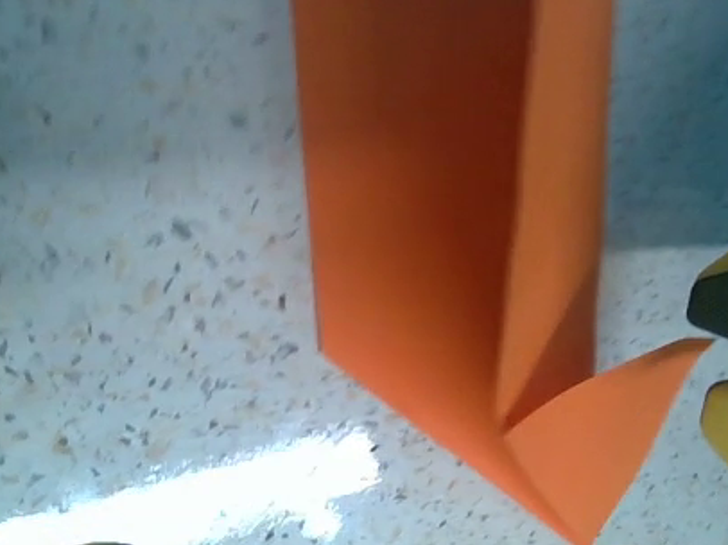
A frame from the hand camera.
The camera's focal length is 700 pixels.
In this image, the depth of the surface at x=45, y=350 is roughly 0.139 meters.
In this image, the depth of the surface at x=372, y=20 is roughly 0.165 meters.
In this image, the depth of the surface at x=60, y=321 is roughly 0.140 meters.
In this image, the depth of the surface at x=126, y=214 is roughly 0.144 meters.
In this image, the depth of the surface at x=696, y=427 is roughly 0.259 meters.
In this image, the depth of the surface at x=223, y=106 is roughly 0.151 meters.
